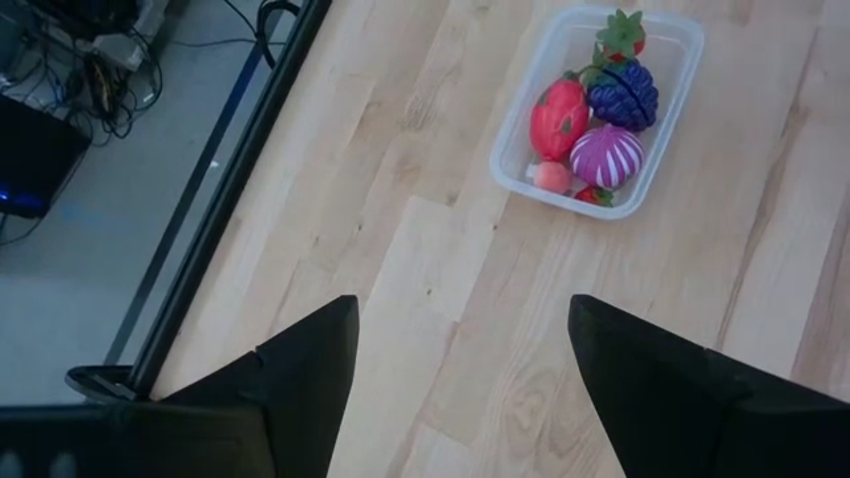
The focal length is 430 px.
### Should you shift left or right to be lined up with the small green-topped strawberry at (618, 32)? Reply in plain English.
To center on the small green-topped strawberry at (618, 32), the arm must translate right.

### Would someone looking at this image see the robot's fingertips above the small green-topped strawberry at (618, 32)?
No.

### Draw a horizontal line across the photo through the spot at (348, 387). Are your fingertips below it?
No.

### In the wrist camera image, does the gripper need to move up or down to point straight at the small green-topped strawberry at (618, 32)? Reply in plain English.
To face the small green-topped strawberry at (618, 32) head-on, the arm should shift in its camera frame up.

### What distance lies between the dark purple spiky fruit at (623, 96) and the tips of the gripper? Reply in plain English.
The Euclidean distance from the gripper fingertips to the dark purple spiky fruit at (623, 96) is 29.1 cm.

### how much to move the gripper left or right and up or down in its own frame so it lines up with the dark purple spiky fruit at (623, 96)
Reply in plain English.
The alignment correction needed for the dark purple spiky fruit at (623, 96) in the gripper's frame is 13.9 cm right and 4.9 cm up.

